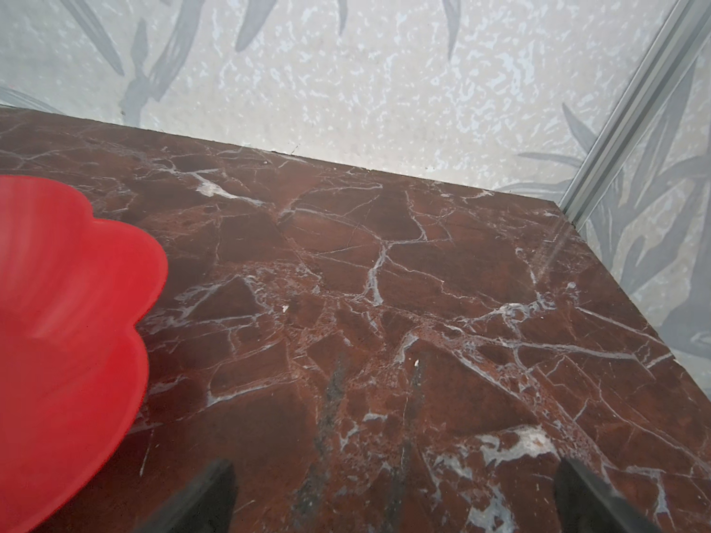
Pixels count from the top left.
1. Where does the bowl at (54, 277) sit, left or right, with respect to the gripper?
left
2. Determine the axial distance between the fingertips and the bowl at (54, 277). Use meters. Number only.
0.11
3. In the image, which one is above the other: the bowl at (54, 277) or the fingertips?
the bowl at (54, 277)
